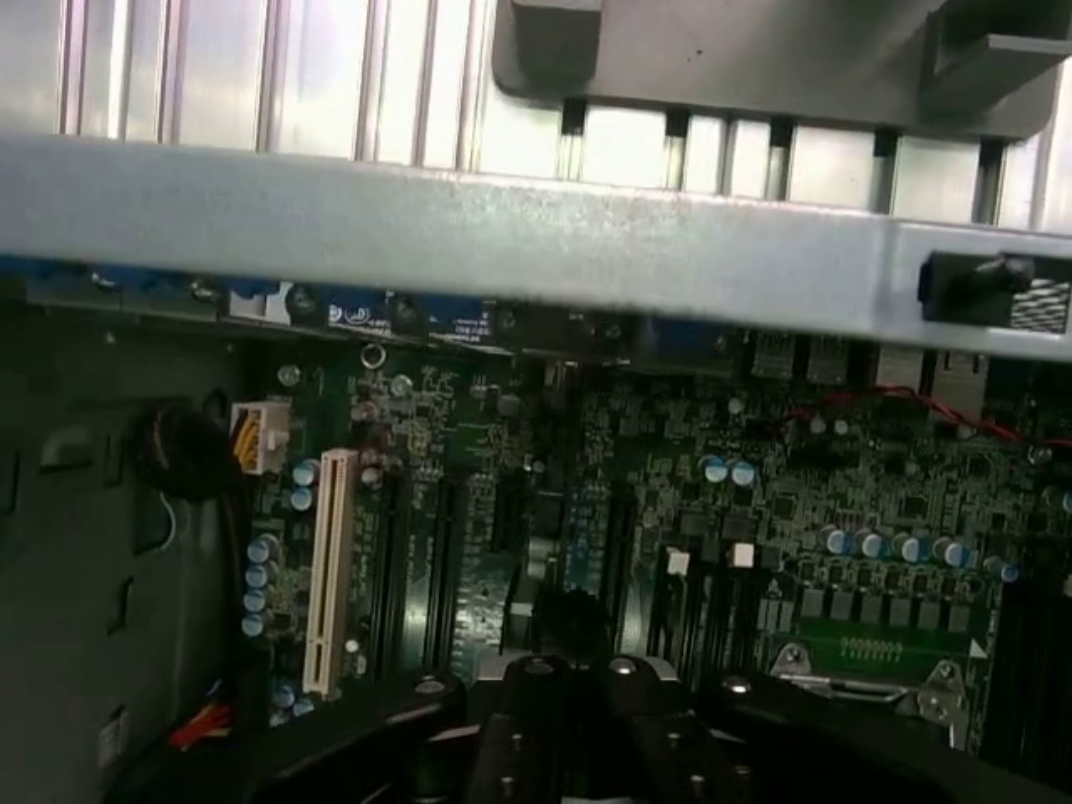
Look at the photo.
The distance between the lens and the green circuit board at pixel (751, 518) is 23.4cm.
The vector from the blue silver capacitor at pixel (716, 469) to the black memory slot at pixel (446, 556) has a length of 10.2cm.
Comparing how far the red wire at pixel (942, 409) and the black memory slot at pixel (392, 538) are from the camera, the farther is the black memory slot.
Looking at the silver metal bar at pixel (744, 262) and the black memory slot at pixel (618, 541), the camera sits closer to the silver metal bar.
